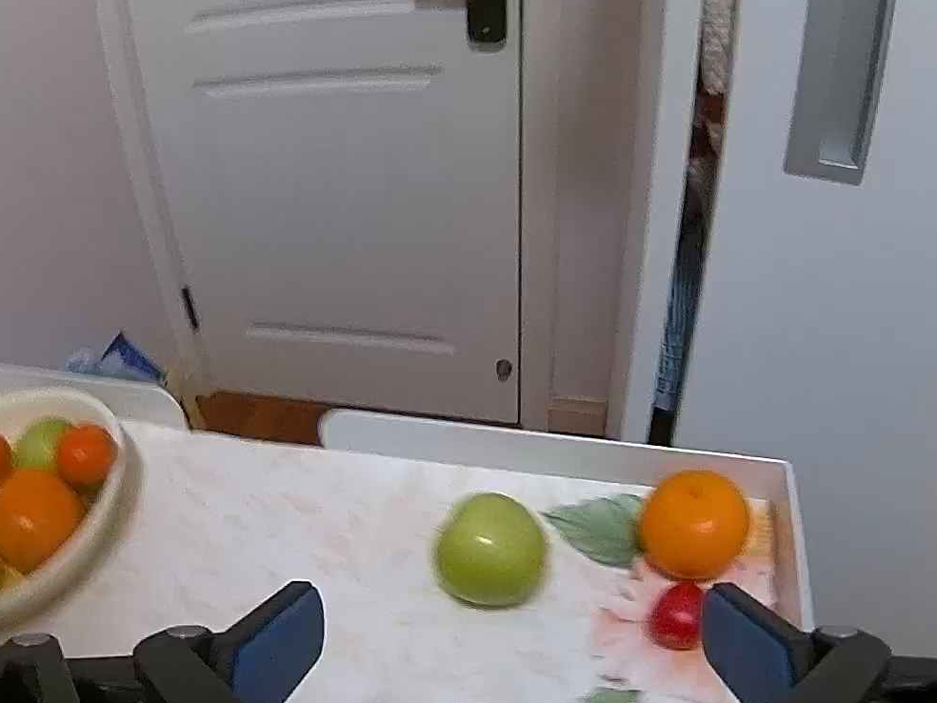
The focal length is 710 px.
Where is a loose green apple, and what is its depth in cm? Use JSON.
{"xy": [490, 550], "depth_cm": 32.3}
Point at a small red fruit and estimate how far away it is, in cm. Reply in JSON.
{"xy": [676, 616], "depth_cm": 31.6}
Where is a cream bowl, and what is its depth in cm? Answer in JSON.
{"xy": [105, 497], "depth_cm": 35.1}
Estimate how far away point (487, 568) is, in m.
0.32
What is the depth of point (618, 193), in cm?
116.7
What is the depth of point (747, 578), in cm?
35.2
